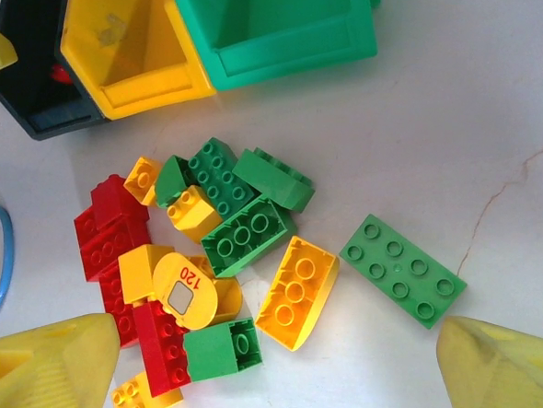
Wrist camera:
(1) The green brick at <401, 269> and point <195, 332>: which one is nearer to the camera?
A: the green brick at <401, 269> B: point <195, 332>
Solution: A
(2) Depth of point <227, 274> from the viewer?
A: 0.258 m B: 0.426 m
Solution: A
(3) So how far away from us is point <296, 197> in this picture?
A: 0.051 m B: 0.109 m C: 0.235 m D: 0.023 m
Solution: C
